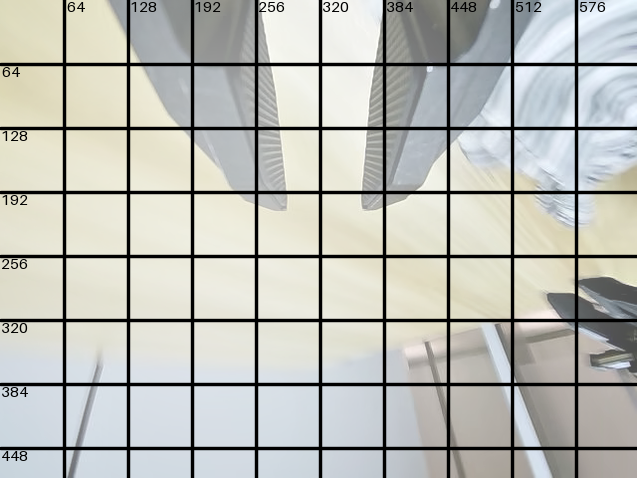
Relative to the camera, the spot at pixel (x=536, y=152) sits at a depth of 9.1 inches.
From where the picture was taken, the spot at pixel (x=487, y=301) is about 24.4 inches away.
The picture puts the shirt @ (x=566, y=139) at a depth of 8.8 inches.
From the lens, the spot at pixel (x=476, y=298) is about 23.8 inches away.
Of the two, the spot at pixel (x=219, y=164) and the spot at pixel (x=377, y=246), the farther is the spot at pixel (x=377, y=246).
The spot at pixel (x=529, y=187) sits 11.4 inches from the camera.
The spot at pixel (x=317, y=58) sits 6.8 inches from the camera.
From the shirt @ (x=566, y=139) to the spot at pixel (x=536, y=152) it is 0.8 inches.
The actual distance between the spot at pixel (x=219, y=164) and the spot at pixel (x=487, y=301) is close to 26.9 inches.
